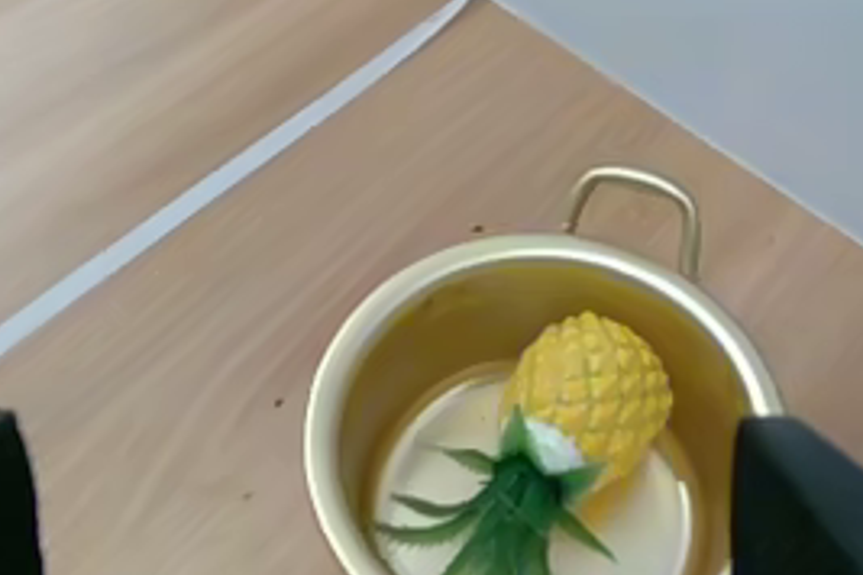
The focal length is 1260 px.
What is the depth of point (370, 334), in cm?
45.0
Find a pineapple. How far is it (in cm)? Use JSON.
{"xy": [586, 395], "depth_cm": 45.0}
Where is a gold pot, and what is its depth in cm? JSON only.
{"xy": [470, 305], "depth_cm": 48.5}
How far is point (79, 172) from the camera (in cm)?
57.4
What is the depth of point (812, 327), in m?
0.545
